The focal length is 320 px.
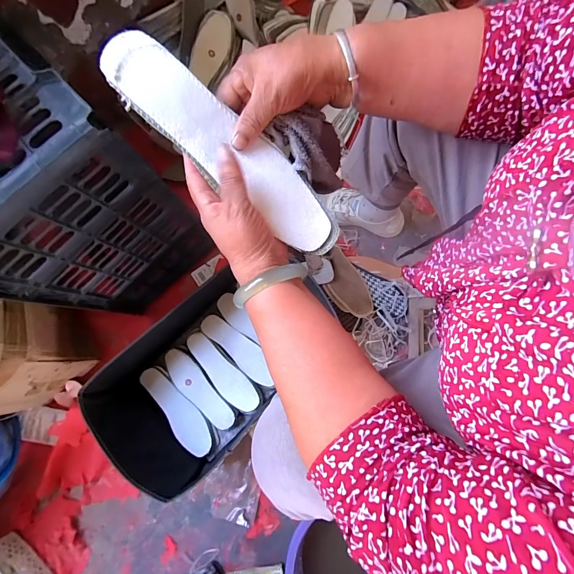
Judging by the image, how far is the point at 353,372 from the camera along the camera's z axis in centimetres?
25.9

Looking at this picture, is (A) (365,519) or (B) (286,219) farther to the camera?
(B) (286,219)

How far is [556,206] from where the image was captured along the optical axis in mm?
184

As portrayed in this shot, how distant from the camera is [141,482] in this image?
582 mm

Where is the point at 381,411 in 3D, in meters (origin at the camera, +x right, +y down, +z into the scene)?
(0.074, 0.097, 0.245)

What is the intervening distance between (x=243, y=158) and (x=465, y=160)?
0.862 feet

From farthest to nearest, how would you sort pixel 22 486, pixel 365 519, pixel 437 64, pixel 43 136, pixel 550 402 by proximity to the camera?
pixel 22 486 → pixel 43 136 → pixel 437 64 → pixel 365 519 → pixel 550 402

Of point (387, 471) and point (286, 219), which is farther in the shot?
point (286, 219)

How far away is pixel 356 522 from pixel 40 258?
0.514 meters

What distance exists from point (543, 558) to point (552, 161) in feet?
0.729

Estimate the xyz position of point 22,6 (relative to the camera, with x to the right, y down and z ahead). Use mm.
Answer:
(-495, -527, 618)

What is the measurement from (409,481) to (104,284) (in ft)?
2.030

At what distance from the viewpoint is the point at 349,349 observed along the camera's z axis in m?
0.279

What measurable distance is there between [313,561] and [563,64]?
883mm

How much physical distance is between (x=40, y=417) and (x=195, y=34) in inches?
39.45

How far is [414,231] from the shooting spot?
797 millimetres

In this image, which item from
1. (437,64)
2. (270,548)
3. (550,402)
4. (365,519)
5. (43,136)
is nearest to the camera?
(550,402)

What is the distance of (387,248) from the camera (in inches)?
31.47

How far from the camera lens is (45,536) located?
76.1cm

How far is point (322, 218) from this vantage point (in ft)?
1.058

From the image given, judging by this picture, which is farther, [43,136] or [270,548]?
[270,548]

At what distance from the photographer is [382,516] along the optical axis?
20.3cm

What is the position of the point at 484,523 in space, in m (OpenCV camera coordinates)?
(0.100, 0.120, 0.158)
